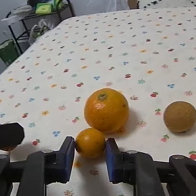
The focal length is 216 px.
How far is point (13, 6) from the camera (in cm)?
198.9
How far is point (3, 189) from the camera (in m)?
0.074
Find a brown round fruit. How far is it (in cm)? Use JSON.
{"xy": [180, 116], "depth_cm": 15.6}
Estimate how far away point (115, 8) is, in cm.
142.3
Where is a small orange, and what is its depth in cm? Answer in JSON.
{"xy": [90, 142], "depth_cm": 13.7}
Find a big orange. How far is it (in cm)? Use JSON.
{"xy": [106, 110], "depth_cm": 17.0}
